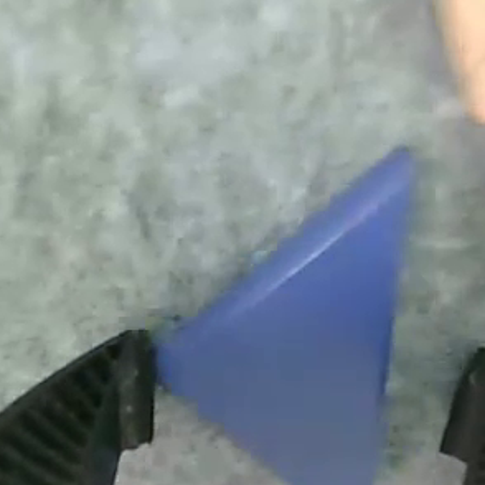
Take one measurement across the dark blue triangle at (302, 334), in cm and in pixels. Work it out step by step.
True size ≈ 2.9 cm
Opposite edges: (188, 321), (390, 344)
Apparent size = √((390 − 188)² + (344 − 321)²) = 203 px
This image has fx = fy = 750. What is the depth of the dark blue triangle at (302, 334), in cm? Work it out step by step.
Distance from the camera = focal length × true size / apparent size = 750 × 2.9 / 203 = 10.7 cm
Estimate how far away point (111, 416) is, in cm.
10.5
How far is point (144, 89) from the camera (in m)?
0.10
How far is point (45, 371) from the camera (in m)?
0.12
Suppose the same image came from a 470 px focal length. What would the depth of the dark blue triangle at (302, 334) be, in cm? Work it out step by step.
Distance from the camera = focal length × true size / apparent size = 470 × 2.9 / 203 = 6.7 cm
